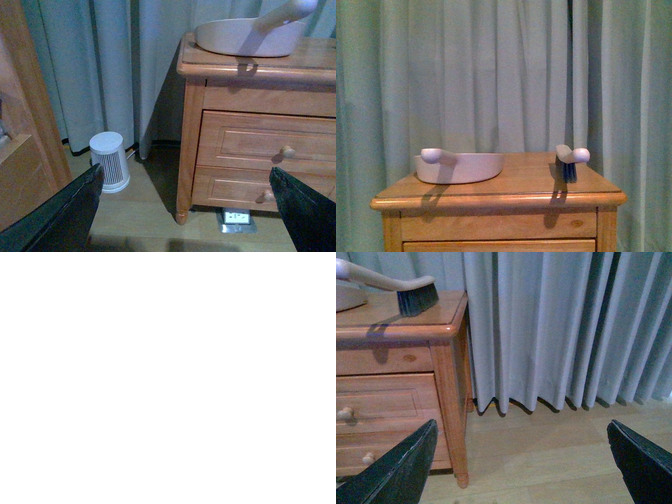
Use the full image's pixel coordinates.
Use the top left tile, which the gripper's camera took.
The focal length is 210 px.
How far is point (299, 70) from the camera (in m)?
0.34
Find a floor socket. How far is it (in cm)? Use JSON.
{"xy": [236, 218], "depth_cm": 62.6}
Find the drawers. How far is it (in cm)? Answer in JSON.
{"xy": [262, 158], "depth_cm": 44.9}
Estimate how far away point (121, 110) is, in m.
0.77
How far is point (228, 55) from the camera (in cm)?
41.2
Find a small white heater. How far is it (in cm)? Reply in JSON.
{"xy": [109, 162], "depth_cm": 69.4}
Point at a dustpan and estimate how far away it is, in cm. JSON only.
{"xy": [246, 37], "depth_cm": 38.1}
